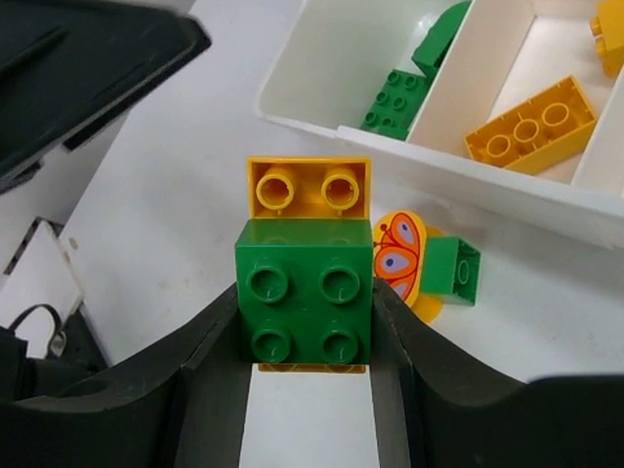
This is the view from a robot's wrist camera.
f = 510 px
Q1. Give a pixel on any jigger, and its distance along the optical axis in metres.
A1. I can't tell, because I don't see any jigger.

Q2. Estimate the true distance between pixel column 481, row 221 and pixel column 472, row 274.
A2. 0.033 metres.

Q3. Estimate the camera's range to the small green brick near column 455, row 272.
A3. 0.262 metres.

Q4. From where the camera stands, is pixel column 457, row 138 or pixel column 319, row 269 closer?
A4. Pixel column 319, row 269.

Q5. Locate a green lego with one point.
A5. column 304, row 296

